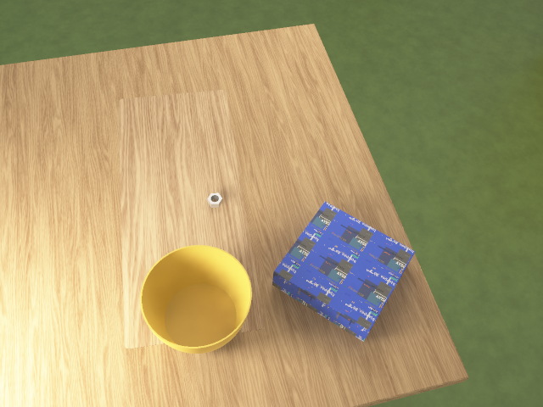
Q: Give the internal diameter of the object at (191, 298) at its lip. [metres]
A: 0.173 metres
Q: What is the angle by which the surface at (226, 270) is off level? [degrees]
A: 76°
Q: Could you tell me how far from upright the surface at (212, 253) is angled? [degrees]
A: 7°
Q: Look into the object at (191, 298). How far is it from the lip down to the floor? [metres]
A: 0.098 metres
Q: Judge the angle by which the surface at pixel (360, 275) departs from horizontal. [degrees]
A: 0°
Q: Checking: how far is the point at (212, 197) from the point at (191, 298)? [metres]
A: 0.217 metres
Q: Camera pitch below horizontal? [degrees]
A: 57°
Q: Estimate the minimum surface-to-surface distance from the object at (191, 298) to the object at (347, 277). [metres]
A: 0.058 metres
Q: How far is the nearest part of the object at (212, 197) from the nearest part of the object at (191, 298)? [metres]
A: 0.152 metres
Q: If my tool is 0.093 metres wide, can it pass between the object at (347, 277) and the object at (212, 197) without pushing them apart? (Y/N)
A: Y
